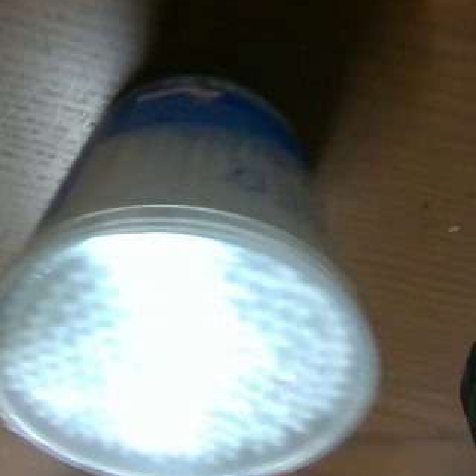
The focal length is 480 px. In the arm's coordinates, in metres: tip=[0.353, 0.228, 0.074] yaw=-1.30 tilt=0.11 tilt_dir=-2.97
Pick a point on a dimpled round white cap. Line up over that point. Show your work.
Dimpled round white cap: pixel (176, 363)
Where the gripper would land: (208, 387)
Gap right in the picture ≈ -0.006 m
Gap up in the picture ≈ 0.006 m
Picture right, in the arm's axes = (cos(yaw), sin(yaw)) = (cos(-1.30), sin(-1.30)) = (0.267, -0.964)
Picture up, in the arm's axes = (-sin(yaw), cos(yaw)) = (0.964, 0.267)
Move = gap right · picture right + gap up · picture up = -0.006 · (0.267, -0.964) + 0.006 · (0.964, 0.267) = (0.004, 0.007) m
New position = tip + move = (0.353, 0.228) + (0.004, 0.007) = (0.357, 0.235) m
Distance to move = √(0.004² + 0.007²) = 0.008 m
Already lined up (within 0.02 m)? 0.008 < 0.02, so yes
